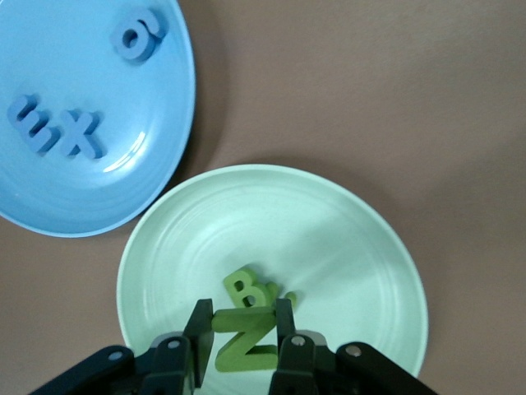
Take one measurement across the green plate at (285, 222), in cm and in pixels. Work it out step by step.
True size ≈ 18.2 cm
Edges: (123, 253), (418, 275)
Size in the image = √((418 - 123)² + (275 - 253)²) = 296 px
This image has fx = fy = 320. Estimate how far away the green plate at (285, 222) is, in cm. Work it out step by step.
Distance = focal length × true size / size in the image = 320 × 18.2 / 296 = 19.7 cm
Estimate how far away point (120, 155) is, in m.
0.22
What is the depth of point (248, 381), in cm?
23.8
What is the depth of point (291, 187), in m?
0.20
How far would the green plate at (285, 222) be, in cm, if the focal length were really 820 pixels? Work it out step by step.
Distance = focal length × true size / size in the image = 820 × 18.2 / 296 = 50.4 cm
